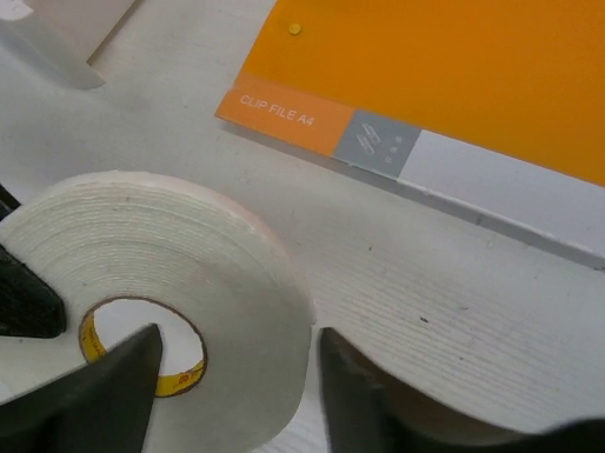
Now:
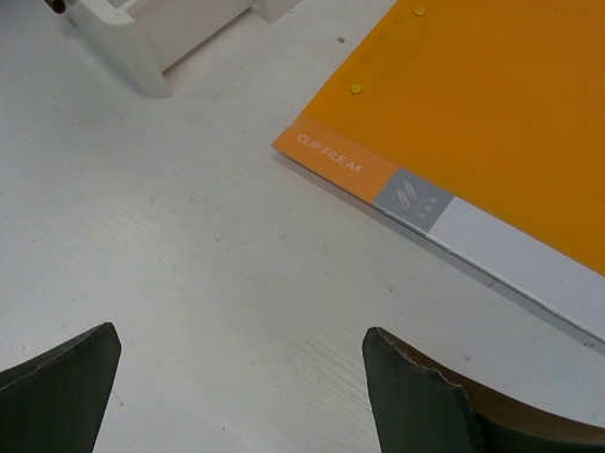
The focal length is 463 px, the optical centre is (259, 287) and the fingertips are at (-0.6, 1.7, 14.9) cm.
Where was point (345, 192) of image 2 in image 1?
[302, 150]
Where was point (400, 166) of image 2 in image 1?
[357, 108]
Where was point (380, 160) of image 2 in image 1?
[334, 106]
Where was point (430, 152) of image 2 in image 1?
[388, 84]
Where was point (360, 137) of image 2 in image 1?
[308, 84]
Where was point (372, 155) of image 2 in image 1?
[324, 103]
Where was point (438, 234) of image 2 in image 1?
[410, 177]
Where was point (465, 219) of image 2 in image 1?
[438, 154]
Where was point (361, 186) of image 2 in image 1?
[318, 140]
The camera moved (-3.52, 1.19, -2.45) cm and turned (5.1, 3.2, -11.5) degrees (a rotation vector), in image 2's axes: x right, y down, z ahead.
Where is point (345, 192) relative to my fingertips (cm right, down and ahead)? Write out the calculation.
Same point in image 1: (302, 150)
Lens distortion: small
With the camera's turn undone = (302, 150) rotated by (-5.1, -3.2, 11.5) degrees = (297, 202)
Disparity in x = 297 − 345 = -48 px
Pixels from centre = 297 − 259 = 38 px
Depth = (focal length × move right − pixels from centre × move ahead) / disparity = (463 × (-3.52) − 38 × (-2.45)) / (-48) = (-1629.76 − (-93.1)) / (-48) = -1536.66 / (-48) = 32.0 cm
Right of the camera = (x − centre x) × depth / focal length = (345 − 259) × 32.0 / 463 = 5.9 cm
Down from the camera = (y − centre y) × depth / focal length = (192 − 287) × 32.0 / 463 = -6.6 cm
From the fingertips = (right, down, depth) − fingertips = (5.9, -6.6, 32.0) − (-0.6, 1.7, 14.9) = (6.5, -8.3, 17.1) cm
If I closed now, would that point be between the fingertips? no
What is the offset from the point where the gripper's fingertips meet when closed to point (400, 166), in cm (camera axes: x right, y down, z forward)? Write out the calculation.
Same point in image 1: (357, 108)
Lens distortion: small
With the camera's turn undone = (357, 108) rotated by (-5.1, -3.2, 11.5) degrees = (356, 175)
Disparity in x = 356 − 400 = -44 px
Pixels from centre = 356 − 259 = 97 px
Depth = (focal length × move right − pixels from centre × move ahead) / disparity = (463 × (-3.52) − 97 × (-2.45)) / (-44) = (-1629.76 − (-237.65)) / (-44) = -1392.11 / (-44) = 31.6 cm
Right of the camera = (x − centre x) × depth / focal length = (400 − 259) × 31.6 / 463 = 9.6 cm
Down from the camera = (y − centre y) × depth / focal length = (166 − 287) × 31.6 / 463 = -8.3 cm
From the fingertips = (right, down, depth) − fingertips = (9.6, -8.3, 31.6) − (-0.6, 1.7, 14.9) = (10.2, -10.0, 16.7) cm
If I closed now, would that point be between the fingertips? no
